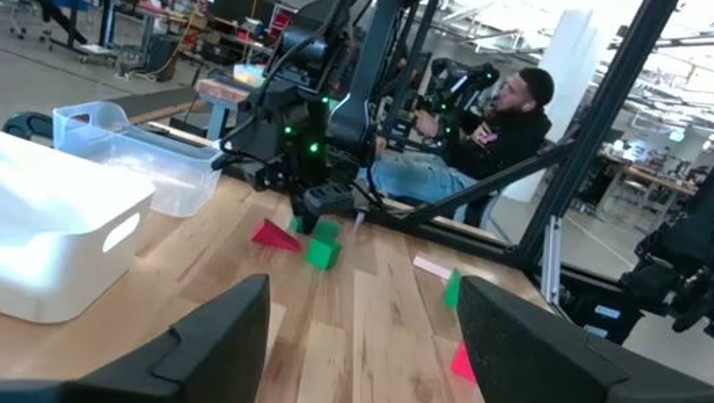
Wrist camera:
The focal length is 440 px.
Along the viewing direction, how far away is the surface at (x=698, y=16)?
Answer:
4.00 metres
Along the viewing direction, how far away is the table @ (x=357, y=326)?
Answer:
0.45 metres
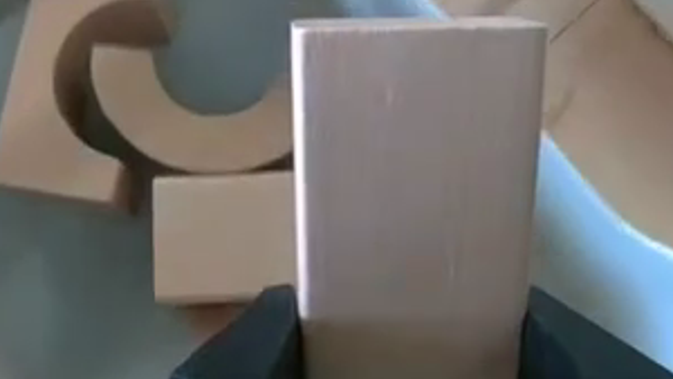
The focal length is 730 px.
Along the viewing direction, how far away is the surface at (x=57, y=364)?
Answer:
0.19 metres
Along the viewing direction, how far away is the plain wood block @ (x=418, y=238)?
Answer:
0.09 metres
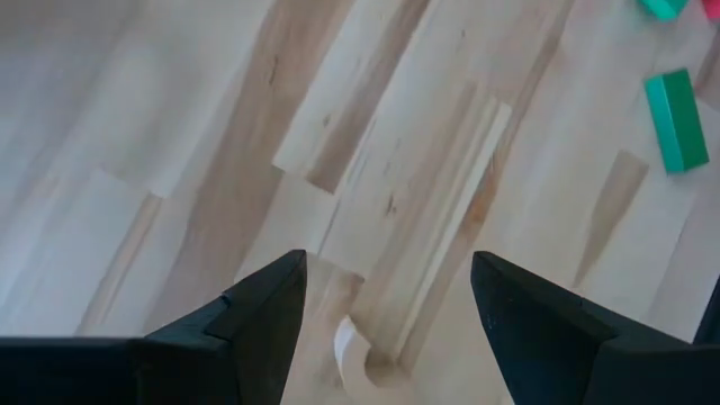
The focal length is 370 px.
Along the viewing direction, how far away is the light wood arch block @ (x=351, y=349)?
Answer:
0.21 metres
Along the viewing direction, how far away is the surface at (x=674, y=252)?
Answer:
0.29 metres
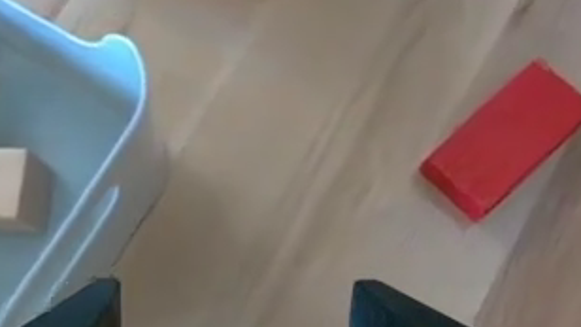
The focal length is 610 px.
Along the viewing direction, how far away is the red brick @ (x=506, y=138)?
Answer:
0.25 metres
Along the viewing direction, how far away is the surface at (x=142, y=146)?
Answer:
0.20 metres
